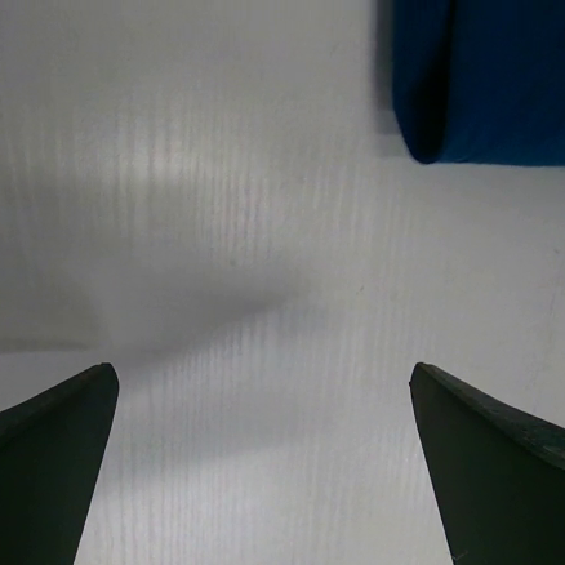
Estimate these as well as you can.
[INFO] end effector lateral offset to the navy cloth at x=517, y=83: 84 millimeters to the right.
[INFO] the navy cloth distance along gripper axis: 79 millimeters.
